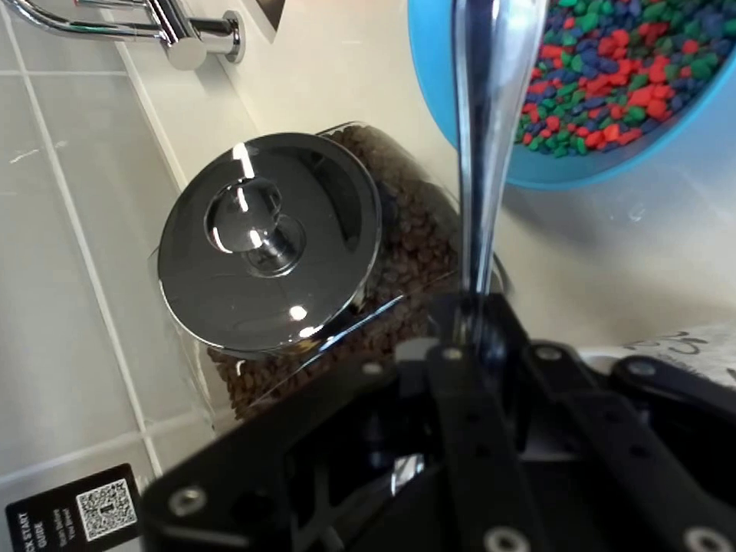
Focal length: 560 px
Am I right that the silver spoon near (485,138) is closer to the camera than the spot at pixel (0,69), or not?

Yes

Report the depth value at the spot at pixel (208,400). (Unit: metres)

0.391 m

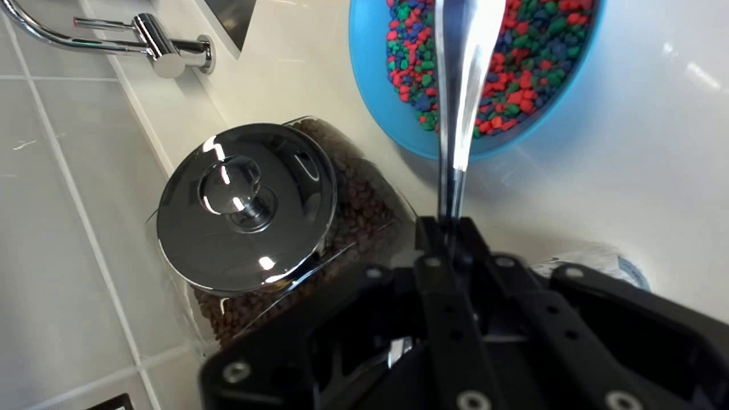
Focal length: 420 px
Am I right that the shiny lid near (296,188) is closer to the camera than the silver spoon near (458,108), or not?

No

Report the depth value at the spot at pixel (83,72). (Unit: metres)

0.570 m

